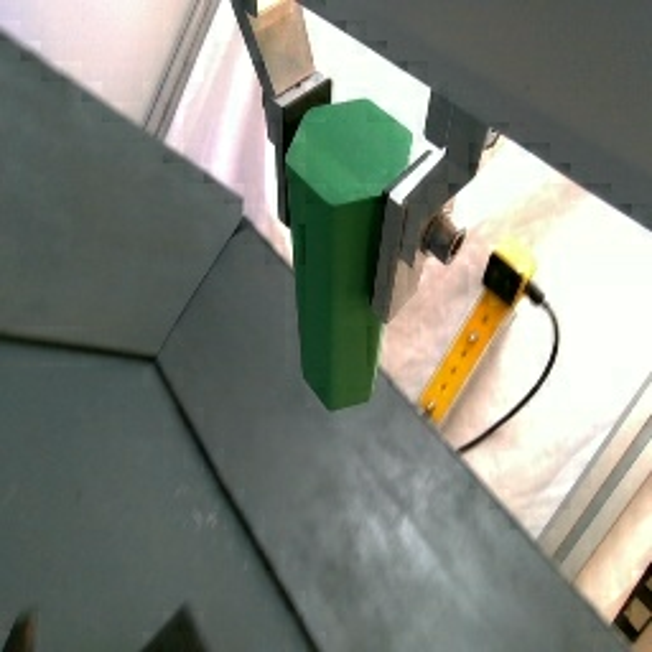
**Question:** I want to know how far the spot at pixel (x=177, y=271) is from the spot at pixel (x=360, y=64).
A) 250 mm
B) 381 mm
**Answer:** B

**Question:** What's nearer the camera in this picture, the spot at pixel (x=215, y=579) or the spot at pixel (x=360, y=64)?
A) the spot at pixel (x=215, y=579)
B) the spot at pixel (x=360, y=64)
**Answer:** A

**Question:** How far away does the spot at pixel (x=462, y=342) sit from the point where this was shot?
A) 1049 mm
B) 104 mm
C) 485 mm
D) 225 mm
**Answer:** C

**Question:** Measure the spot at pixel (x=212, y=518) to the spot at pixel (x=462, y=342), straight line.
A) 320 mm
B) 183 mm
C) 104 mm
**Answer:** A

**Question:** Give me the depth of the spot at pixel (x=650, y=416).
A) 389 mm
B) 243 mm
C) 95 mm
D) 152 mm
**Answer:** A

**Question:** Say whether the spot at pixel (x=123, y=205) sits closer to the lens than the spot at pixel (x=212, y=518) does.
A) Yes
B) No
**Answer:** B

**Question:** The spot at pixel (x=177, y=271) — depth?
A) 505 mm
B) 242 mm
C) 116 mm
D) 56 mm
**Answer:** A

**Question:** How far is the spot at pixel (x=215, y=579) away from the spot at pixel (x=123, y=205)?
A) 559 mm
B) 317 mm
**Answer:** B

